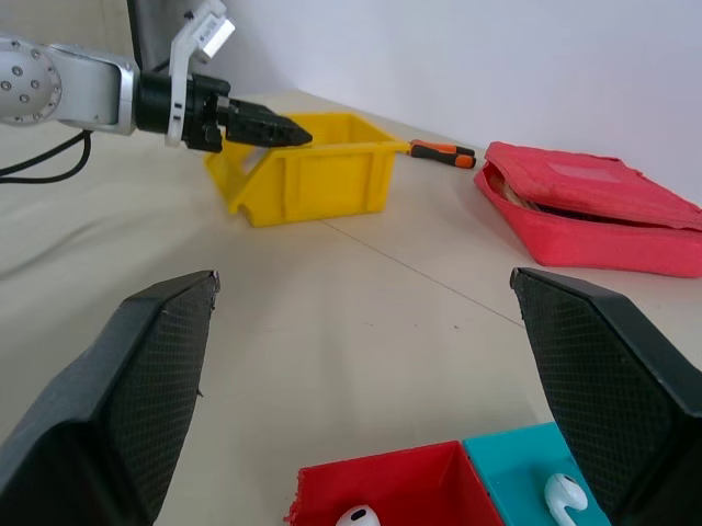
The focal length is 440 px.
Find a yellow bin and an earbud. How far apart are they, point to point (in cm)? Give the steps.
Yellow bin: pixel (335, 175), depth ≈ 42.2 cm
Earbud: pixel (564, 493), depth ≈ 19.3 cm
Gap in the image plane ≈ 21.7 cm
Depth gap = 42.2 - 19.3 = 22.9 cm
Straight-line distance = sqrt(gap in the image plane^2 + depth gap^2) = sqrt(21.7^2 + 22.9^2) = 31.5 cm
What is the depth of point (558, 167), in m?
0.509
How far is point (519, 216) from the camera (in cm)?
44.7
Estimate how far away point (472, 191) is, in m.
0.567
